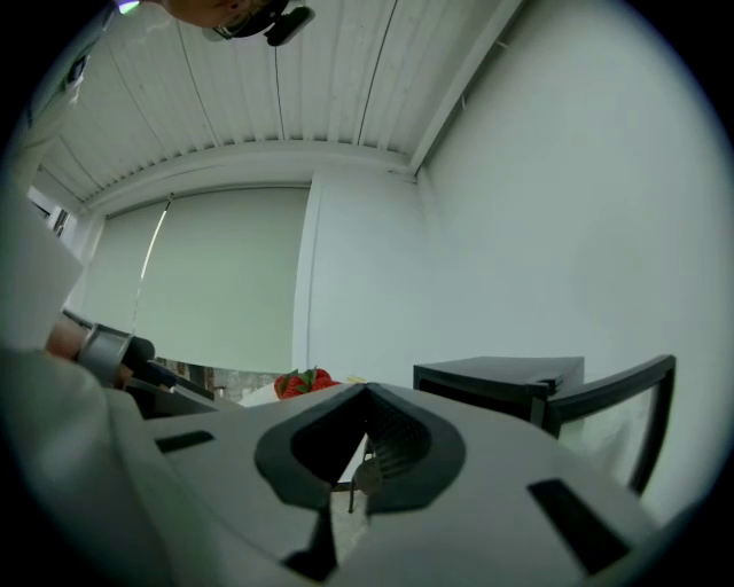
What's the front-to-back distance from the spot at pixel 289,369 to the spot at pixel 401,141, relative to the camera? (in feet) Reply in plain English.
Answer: Close to 1.0 ft.
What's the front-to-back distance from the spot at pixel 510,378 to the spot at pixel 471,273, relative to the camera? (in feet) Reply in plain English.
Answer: Close to 2.4 ft.
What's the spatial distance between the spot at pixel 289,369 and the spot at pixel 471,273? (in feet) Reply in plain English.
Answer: roughly 4.6 ft
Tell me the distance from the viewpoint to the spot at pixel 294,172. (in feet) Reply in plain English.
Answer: It's roughly 4.8 ft from the lens.
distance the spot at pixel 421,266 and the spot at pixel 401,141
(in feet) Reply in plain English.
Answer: My estimate is 4.5 ft.
